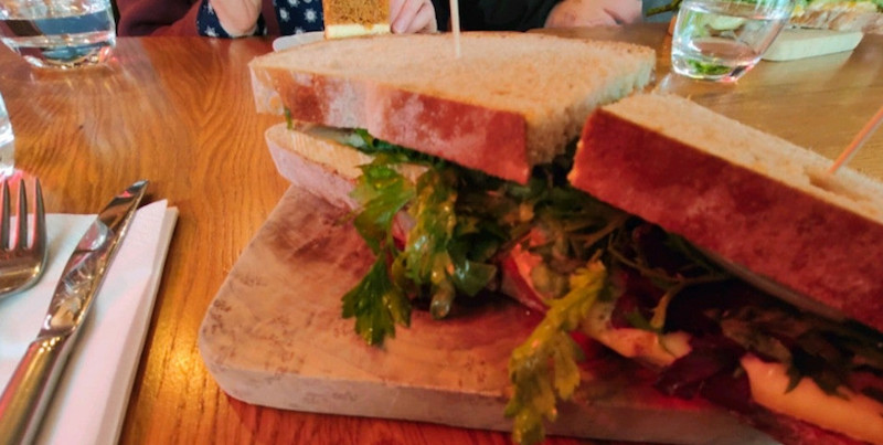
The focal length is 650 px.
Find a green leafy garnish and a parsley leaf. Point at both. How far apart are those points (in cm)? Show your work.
Green leafy garnish: at (376, 233), depth: about 19.2 cm
Parsley leaf: at (376, 305), depth: about 17.4 cm
Gap across the image: about 1.9 cm
Depth gap = 19.2 - 17.4 = 1.8 cm
Distance = sqrt(gap across the image^2 + depth gap^2) = sqrt(1.9^2 + 1.8^2) = 2.6 cm
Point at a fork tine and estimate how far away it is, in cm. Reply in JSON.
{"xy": [39, 219], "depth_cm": 20.7}
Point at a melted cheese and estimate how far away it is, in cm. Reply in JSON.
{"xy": [635, 339], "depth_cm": 15.8}
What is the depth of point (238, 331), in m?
0.171
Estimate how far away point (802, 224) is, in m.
0.141
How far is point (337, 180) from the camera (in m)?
0.217
